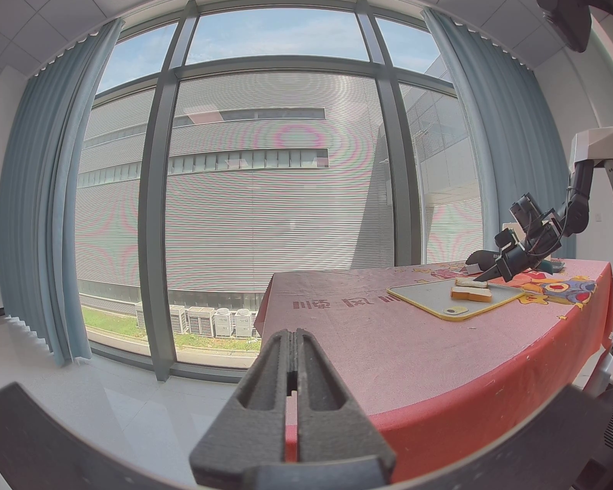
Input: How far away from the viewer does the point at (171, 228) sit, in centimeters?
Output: Depth: 104.2cm.
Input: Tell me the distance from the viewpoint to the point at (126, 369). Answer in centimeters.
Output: Maybe 90.1cm.
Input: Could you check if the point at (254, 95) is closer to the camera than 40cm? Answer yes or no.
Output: no
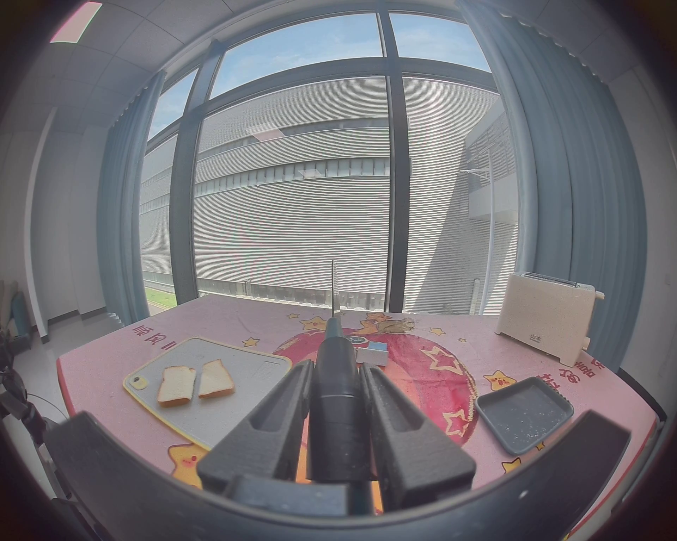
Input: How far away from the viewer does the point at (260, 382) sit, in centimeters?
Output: Depth: 24.6cm.
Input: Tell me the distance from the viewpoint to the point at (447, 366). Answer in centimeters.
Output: Maybe 28.4cm.
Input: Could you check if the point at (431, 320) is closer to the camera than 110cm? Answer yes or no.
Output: yes
